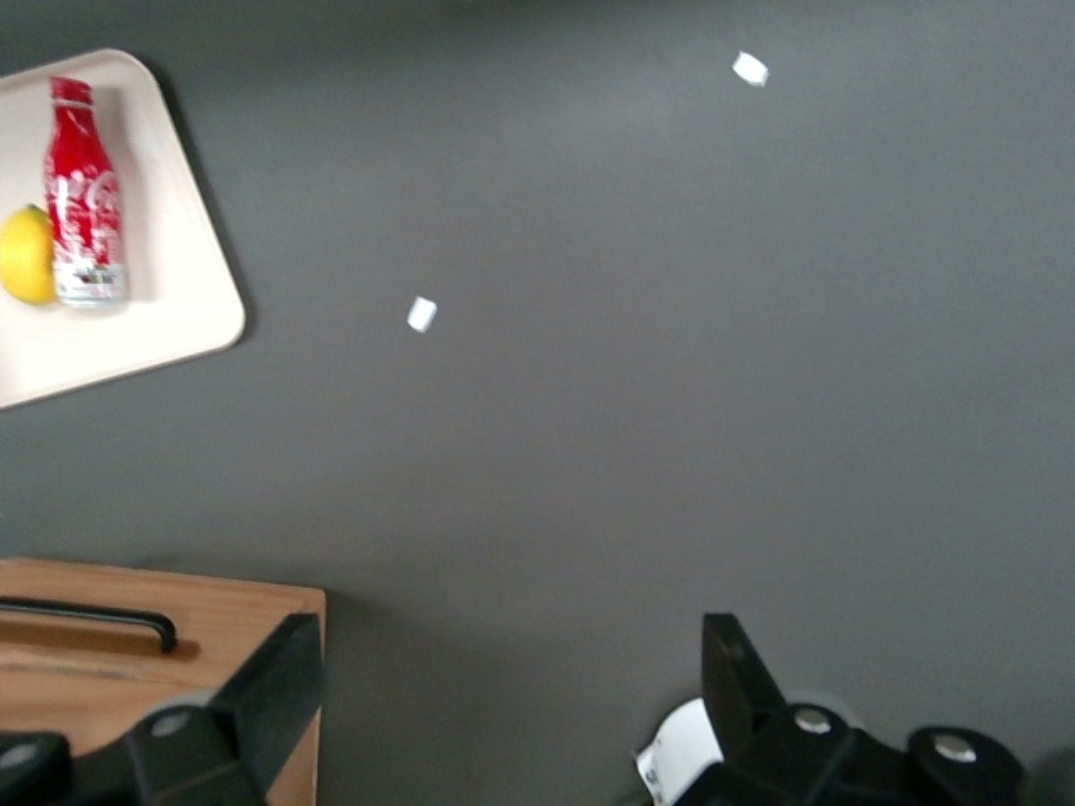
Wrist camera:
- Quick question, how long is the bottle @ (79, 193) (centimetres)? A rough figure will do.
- ~19 centimetres
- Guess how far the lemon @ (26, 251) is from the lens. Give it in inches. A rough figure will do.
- ~22 inches
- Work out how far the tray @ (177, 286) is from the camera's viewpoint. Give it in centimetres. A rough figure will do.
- ~61 centimetres
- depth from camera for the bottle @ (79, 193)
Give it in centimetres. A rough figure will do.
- ~55 centimetres
